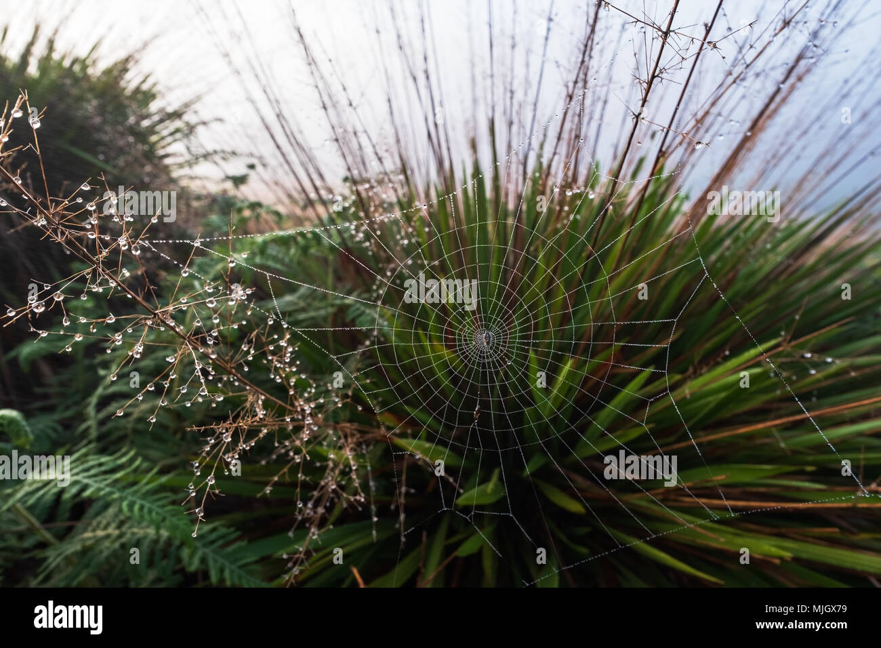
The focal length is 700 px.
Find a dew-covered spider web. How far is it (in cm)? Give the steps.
Pixel: (520, 352)
Edges: (140, 242), (854, 495)
Size in pixels = √((854 − 140)² + (495 − 242)²) = 757 px
Physical size ≈ 64.0 cm
Depth = focal length × physical size / size in pixels = 700 × 64.0 / 757 = 59.2 cm
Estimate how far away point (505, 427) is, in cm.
58.5
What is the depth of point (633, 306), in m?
0.636
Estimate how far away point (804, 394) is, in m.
0.669
